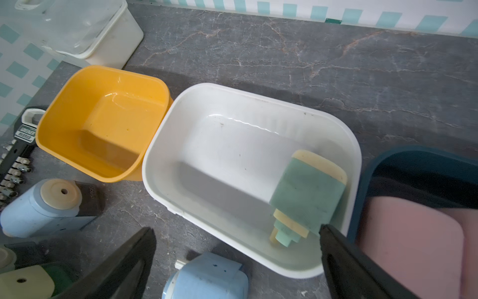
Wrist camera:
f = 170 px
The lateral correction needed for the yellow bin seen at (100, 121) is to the left.
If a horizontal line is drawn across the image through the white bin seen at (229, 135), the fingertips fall below it.
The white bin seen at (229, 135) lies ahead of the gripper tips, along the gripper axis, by 19.7 cm.
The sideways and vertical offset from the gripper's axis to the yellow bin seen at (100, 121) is 29.3 cm left and 3.1 cm down.
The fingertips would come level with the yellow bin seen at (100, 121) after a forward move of 27.7 cm.
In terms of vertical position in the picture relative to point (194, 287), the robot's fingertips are further up.
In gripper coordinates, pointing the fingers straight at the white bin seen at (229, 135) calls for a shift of 1.1 cm left and 2.5 cm down.
